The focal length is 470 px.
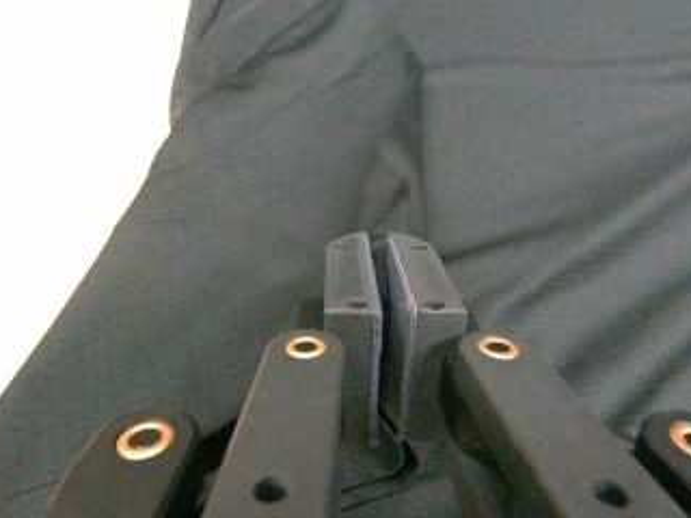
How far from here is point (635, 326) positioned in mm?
140

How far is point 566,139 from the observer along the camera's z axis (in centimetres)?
17.2

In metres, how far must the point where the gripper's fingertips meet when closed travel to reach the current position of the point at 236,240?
0.048

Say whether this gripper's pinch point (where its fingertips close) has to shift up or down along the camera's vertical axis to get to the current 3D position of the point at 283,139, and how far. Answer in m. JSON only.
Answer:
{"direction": "up", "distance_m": 0.051}

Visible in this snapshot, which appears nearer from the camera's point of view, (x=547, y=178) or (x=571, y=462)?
(x=571, y=462)

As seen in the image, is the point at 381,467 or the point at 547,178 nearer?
the point at 381,467

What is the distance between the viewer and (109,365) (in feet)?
0.340

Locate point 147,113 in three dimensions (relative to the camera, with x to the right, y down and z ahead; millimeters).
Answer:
(-75, -55, 174)

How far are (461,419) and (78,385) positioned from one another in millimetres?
80

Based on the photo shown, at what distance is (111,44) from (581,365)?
212 mm

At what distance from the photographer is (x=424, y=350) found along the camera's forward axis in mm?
82

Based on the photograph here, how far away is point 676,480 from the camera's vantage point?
54 millimetres

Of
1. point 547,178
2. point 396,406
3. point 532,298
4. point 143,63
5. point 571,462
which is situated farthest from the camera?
point 143,63

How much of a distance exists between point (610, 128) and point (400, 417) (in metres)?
0.146

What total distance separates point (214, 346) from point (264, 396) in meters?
0.054

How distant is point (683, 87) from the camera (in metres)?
0.186

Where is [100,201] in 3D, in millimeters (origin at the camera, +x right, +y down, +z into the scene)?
(-82, -19, 154)

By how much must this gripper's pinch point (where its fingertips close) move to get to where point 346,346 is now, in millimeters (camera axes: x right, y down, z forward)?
(-6, 8, -32)

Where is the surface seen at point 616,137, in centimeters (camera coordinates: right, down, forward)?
(9.9, -4.5, 17.3)

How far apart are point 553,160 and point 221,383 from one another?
13.4 cm

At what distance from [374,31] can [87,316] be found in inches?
6.25

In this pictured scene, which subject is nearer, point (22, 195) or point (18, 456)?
point (18, 456)

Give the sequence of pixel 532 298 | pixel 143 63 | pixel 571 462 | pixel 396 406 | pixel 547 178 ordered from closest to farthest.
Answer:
pixel 571 462 → pixel 396 406 → pixel 532 298 → pixel 547 178 → pixel 143 63

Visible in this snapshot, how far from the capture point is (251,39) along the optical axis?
0.635 ft

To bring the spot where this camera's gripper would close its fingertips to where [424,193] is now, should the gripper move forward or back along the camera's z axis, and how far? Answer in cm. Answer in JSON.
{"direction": "forward", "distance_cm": 4.5}

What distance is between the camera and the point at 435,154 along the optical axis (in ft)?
0.547

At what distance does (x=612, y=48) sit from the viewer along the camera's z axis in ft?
0.645
